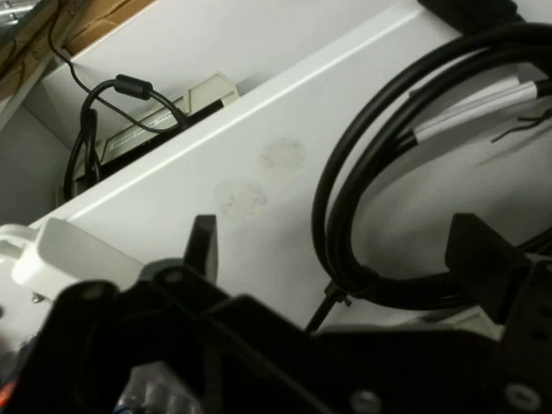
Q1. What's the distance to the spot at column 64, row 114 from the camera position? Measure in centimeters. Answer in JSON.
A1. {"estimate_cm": 49.9}

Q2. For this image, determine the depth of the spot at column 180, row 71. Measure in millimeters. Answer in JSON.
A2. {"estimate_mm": 483}

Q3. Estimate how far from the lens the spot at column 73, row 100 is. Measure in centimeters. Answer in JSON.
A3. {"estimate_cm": 49.4}

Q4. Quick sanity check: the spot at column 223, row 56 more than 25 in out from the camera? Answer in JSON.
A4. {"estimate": false}

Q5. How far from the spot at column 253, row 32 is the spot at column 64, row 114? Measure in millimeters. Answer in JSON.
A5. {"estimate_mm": 244}

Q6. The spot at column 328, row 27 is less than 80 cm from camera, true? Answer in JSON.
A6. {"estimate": true}

